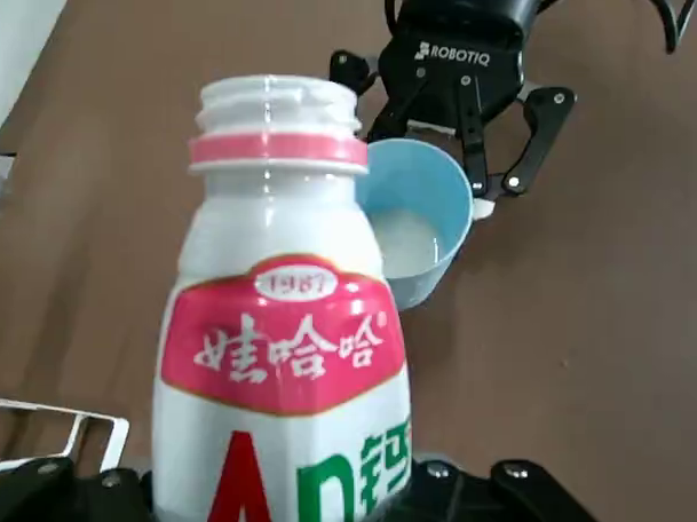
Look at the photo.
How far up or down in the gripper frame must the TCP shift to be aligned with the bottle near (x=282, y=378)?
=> Up 42mm
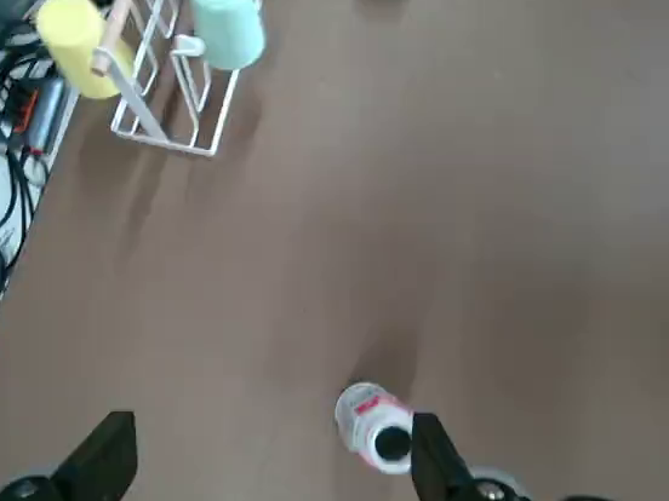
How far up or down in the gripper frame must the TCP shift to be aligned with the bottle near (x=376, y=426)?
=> Down 88mm
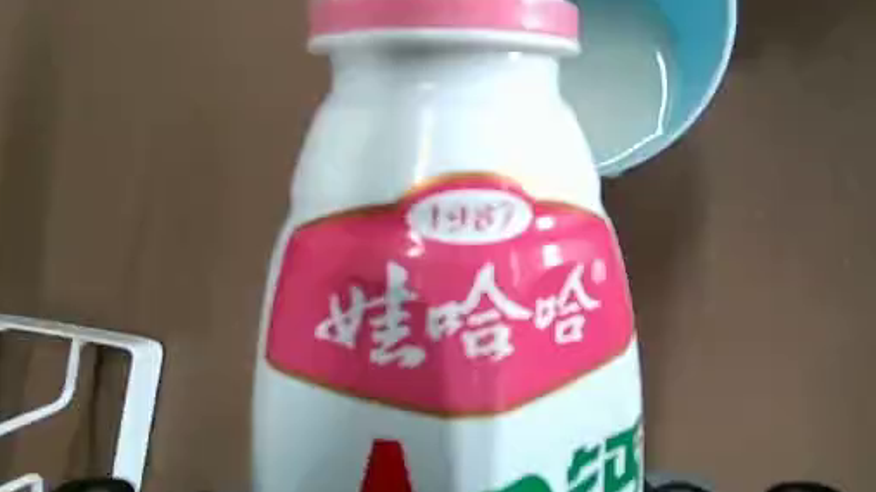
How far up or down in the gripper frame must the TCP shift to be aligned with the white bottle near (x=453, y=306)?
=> Up 48mm
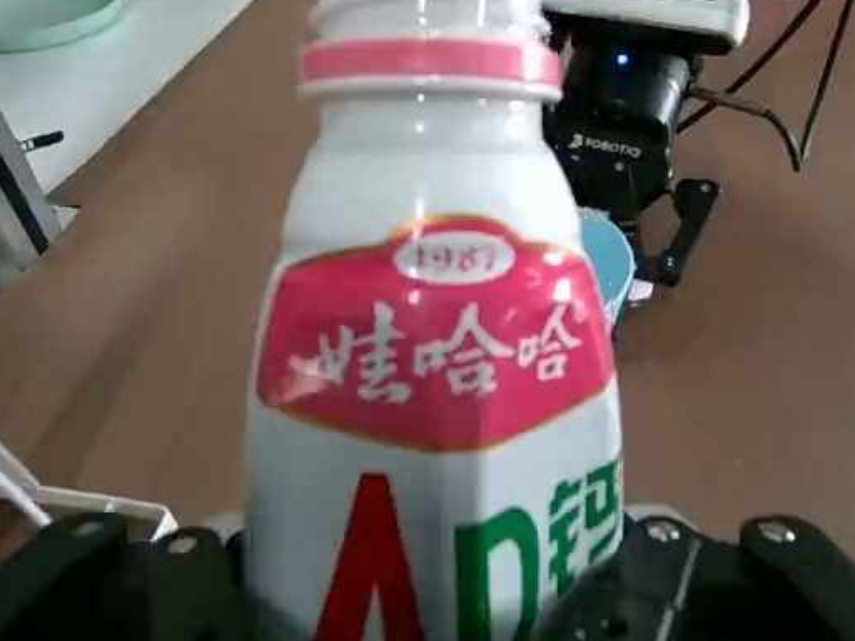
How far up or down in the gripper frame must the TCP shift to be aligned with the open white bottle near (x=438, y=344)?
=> Up 49mm
